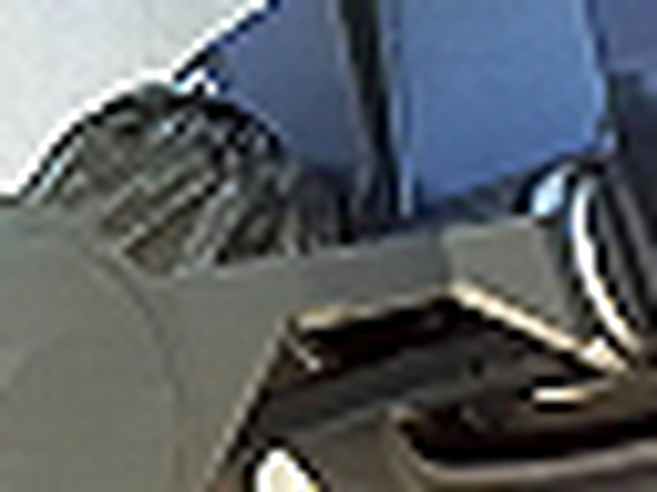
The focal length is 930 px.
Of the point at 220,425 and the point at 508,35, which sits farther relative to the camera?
the point at 508,35

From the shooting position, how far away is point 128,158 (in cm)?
57.7

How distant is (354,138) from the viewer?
71.6cm

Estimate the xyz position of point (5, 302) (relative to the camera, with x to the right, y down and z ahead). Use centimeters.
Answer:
(-8.9, 1.5, 25.4)

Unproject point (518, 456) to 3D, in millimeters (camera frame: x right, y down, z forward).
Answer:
(120, 133, 602)

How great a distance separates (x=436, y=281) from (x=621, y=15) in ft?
0.78

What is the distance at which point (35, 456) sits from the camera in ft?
0.83

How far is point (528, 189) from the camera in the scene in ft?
1.96

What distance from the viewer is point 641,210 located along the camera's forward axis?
21.99 inches

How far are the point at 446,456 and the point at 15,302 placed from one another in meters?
0.43

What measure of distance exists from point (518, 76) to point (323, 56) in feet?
0.57

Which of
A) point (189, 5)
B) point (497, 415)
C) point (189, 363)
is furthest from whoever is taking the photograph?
point (189, 5)

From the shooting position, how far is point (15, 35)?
4.900 feet

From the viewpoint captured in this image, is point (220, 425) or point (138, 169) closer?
point (220, 425)

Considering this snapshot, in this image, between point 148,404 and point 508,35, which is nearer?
point 148,404

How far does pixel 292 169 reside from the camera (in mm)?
630

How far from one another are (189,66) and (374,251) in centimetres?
46.3

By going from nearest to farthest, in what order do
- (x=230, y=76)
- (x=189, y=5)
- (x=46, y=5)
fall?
(x=230, y=76), (x=189, y=5), (x=46, y=5)

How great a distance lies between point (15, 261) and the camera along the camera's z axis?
0.26 meters

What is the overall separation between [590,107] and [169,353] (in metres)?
0.38

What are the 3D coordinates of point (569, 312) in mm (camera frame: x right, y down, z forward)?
(130, 36, 511)

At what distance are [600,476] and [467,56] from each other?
29.8cm

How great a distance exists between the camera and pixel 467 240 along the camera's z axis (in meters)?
0.47
